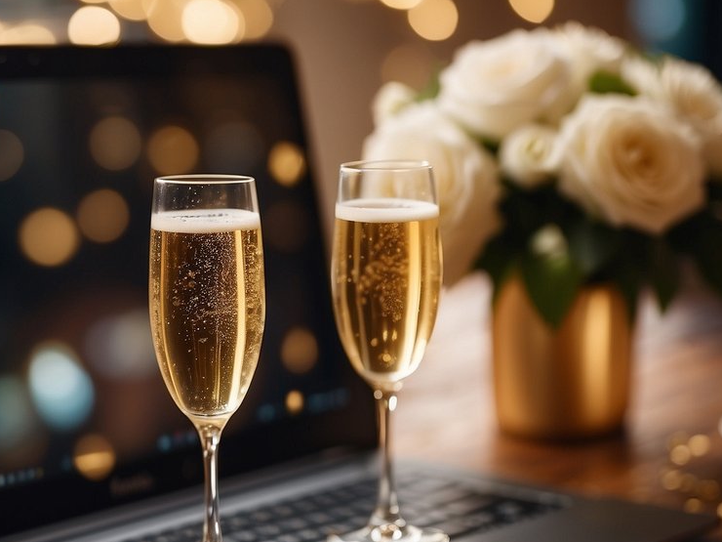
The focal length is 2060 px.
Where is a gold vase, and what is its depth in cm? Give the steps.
Pixel: (561, 364)
Opposite edges: (547, 438), (582, 289)
Span in the image = √((582 - 547)² + (438 - 289)²) = 153 px
Physical span ≈ 9.7 cm
Distance = focal length × physical span / span in the image = 2060 × 9.7 / 153 = 130.6 cm
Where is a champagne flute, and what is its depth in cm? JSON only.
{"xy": [207, 339], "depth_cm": 96.1}
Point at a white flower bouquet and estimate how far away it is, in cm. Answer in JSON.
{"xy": [590, 166], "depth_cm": 121.3}
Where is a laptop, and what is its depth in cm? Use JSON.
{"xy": [77, 394], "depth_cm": 109.1}
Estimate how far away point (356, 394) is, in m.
1.228
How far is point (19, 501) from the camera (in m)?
1.051
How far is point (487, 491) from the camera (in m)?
1.148
